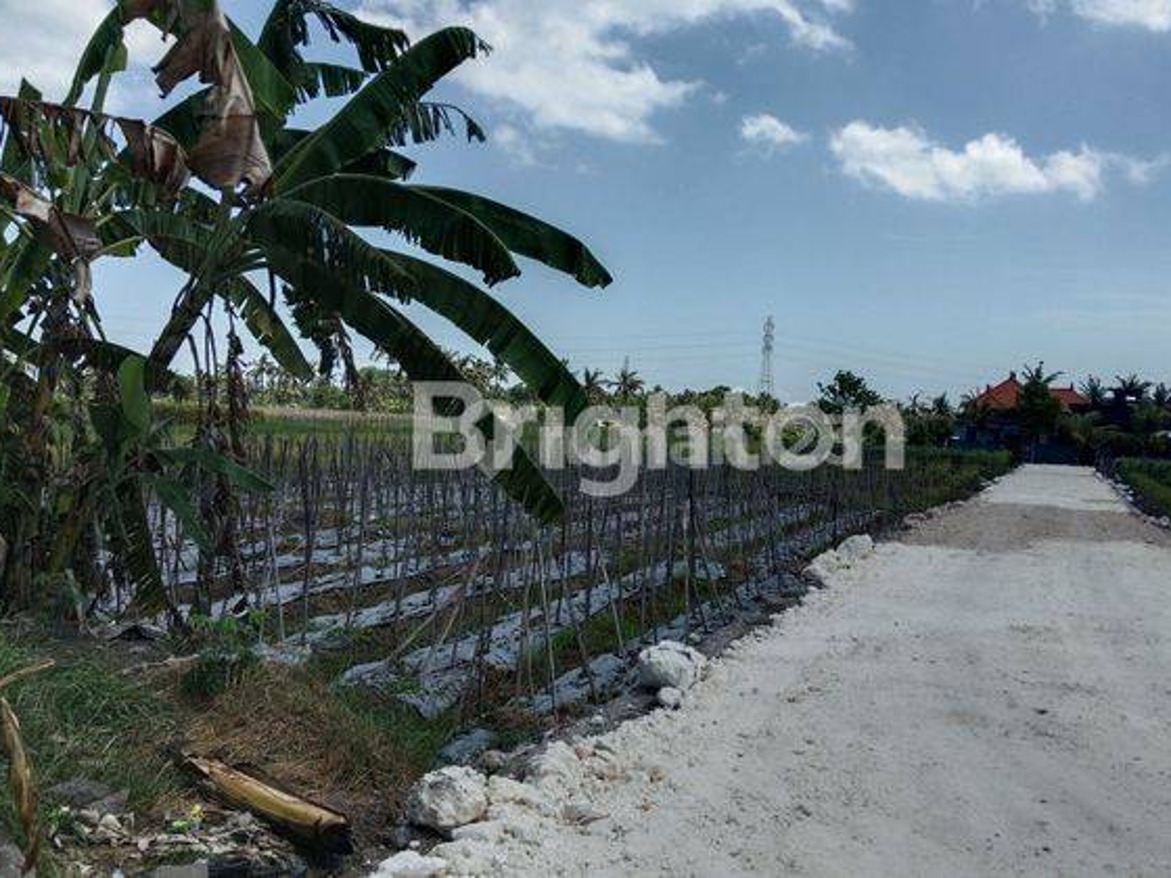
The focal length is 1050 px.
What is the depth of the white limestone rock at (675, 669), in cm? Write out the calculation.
Opposite edges: (636, 664), (706, 664)
Actual size ~ 36.3 cm
Size in the image = 706 - 636 = 70 px
Distance = focal length * actual size / size in the image = 1050 * 36.3 / 70 = 544.5 cm
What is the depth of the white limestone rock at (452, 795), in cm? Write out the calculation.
Opposite edges: (406, 800), (489, 800)
Actual size ~ 28.1 cm
Size in the image = 489 - 406 = 83 px
Distance = focal length * actual size / size in the image = 1050 * 28.1 / 83 = 355.5 cm
